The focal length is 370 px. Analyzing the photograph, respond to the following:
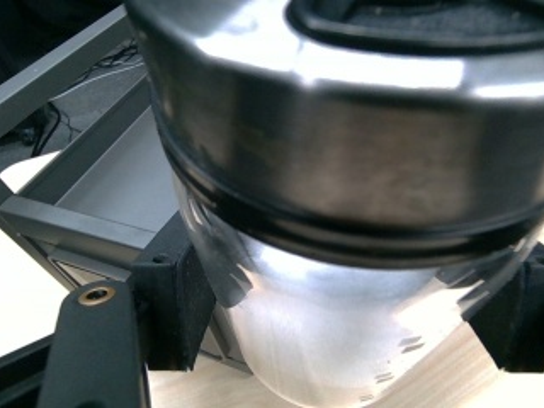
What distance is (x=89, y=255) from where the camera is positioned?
6.63 inches

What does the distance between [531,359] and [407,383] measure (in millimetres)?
183

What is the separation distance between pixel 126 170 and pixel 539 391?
0.282 m

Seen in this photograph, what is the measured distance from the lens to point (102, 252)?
0.160m

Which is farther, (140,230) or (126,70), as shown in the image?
(126,70)

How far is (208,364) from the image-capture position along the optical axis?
256 millimetres

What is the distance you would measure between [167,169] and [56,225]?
6.8cm

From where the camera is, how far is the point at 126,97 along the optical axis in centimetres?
24.5

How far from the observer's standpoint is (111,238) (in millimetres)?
150

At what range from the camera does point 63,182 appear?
0.686 feet

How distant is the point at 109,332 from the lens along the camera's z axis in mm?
60

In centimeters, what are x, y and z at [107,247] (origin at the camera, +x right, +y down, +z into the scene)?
(-6.6, 1.8, 15.4)

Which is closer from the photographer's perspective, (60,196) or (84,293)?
(84,293)

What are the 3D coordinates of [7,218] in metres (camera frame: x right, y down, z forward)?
(-0.127, 0.007, 0.187)

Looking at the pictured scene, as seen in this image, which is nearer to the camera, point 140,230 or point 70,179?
point 140,230

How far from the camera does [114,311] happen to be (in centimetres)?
6.4

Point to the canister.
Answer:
(364, 170)

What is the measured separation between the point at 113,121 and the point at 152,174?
5.1 centimetres
